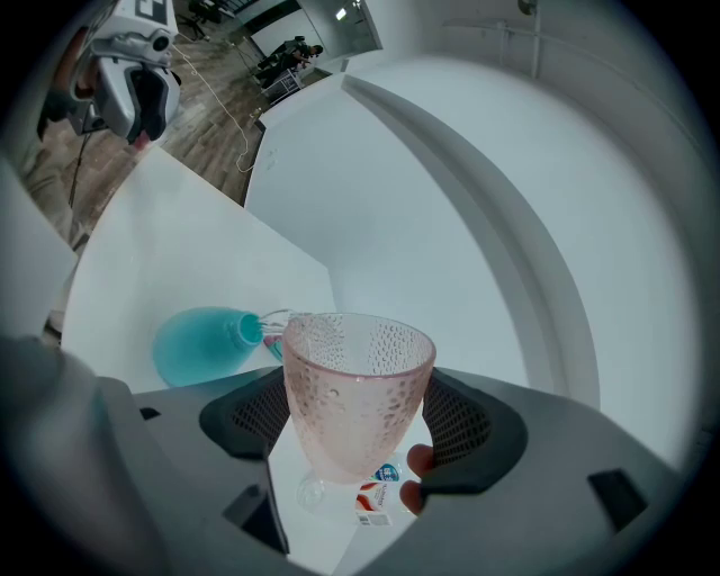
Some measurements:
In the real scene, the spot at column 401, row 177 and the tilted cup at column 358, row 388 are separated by 912 mm, point to point.
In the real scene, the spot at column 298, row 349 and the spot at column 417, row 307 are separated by 526 mm, point to point.
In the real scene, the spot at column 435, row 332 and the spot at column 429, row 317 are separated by 53 mm, point to point.
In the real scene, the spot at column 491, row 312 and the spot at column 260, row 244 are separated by 689 mm, point to point.
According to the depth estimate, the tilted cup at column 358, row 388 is 51 mm from the camera.
